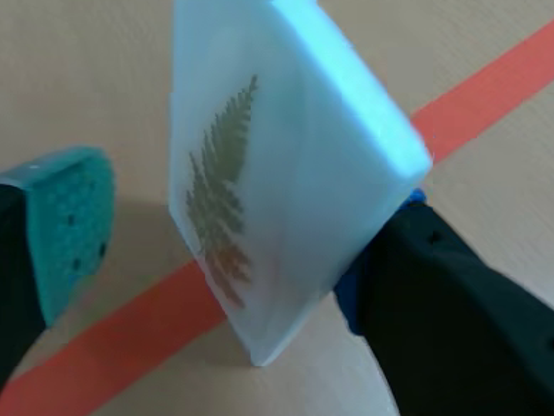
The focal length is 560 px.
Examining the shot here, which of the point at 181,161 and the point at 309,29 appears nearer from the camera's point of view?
the point at 309,29

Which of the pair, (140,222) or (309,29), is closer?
(309,29)

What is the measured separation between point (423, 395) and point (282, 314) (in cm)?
5.7

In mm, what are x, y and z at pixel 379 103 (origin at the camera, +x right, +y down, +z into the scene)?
(13, -14, 72)

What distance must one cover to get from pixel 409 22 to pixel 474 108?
4.6cm

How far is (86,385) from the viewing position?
0.513 feet

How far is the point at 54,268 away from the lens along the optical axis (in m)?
0.093

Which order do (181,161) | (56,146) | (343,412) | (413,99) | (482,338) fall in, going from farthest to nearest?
(413,99) > (56,146) > (343,412) > (181,161) > (482,338)

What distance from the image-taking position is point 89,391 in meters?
0.156

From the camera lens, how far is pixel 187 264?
0.567ft

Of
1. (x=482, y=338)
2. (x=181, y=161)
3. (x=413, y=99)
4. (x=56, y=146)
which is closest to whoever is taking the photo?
(x=482, y=338)

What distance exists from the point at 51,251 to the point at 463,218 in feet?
0.459

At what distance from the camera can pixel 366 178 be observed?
0.077m

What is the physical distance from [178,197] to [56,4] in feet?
0.359

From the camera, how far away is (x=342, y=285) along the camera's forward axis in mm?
98

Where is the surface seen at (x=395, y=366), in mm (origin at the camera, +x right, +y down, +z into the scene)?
(17, 23, 84)

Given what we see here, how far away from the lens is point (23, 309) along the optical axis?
0.278 ft

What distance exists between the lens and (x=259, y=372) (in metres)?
0.163

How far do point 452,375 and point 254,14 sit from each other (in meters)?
0.054

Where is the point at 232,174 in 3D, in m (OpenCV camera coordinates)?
(-0.009, -0.007, 0.111)

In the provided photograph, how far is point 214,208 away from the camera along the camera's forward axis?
13.1 cm

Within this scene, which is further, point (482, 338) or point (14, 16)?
point (14, 16)

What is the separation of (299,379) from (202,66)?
10.0 centimetres
